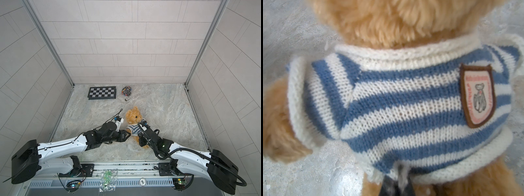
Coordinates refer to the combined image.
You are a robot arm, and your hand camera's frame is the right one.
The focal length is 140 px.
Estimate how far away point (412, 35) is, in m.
0.06
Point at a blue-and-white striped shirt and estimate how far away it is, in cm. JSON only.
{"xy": [409, 99], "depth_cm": 7.2}
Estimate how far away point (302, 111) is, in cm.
7.2
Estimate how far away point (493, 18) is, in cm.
18.8
